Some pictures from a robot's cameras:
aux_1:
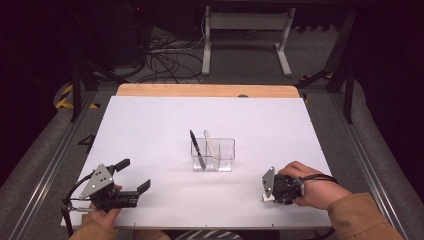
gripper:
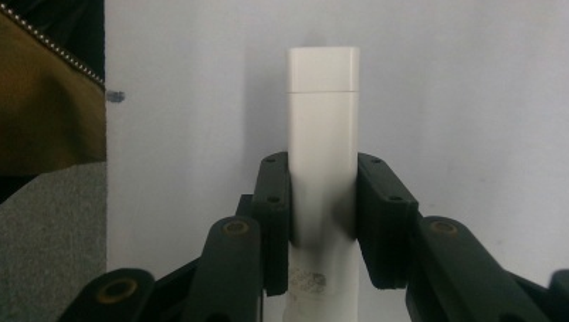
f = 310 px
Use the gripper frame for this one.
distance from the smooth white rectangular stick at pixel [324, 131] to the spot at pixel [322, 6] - 5.4 cm.
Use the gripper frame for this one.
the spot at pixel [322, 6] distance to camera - 10.2 cm.
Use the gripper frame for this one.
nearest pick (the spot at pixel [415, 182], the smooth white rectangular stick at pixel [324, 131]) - The smooth white rectangular stick at pixel [324, 131].
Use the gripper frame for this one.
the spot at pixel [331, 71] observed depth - 7.0 cm.
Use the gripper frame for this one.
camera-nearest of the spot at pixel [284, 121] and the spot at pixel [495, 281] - The spot at pixel [495, 281].
